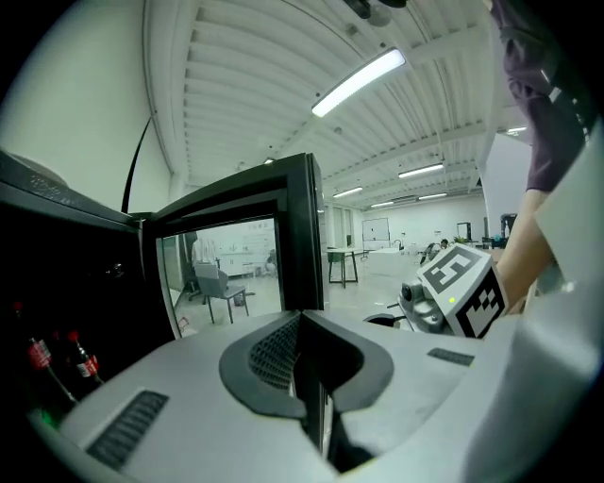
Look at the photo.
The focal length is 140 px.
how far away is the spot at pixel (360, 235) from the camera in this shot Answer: about 3998 mm
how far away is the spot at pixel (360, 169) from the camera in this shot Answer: about 3206 mm
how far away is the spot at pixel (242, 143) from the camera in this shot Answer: about 2262 mm
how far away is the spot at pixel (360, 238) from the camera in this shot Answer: about 3984 mm
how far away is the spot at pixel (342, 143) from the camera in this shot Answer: about 2449 mm
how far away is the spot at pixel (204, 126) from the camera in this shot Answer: about 1621 mm
